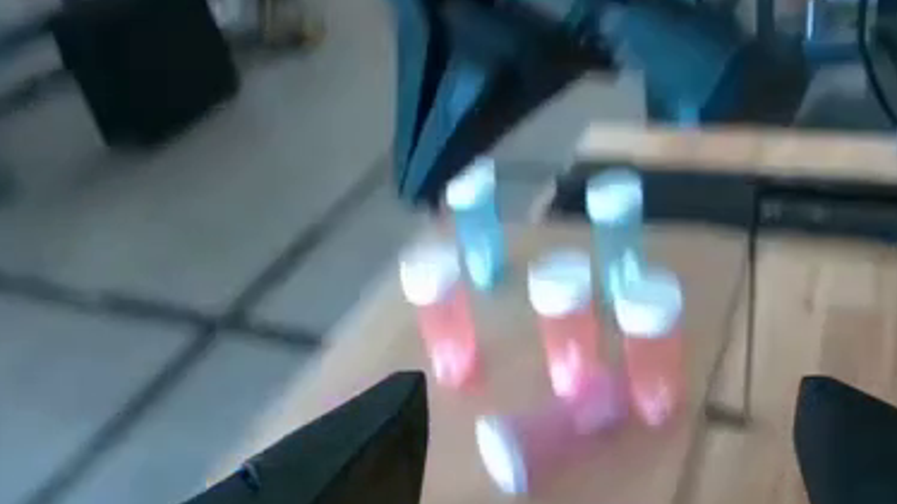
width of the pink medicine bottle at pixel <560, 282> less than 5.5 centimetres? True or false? true
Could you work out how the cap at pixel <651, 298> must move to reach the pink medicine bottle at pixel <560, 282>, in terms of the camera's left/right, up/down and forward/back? left: 3.6 centimetres, up: 0.6 centimetres, forward: 1.8 centimetres
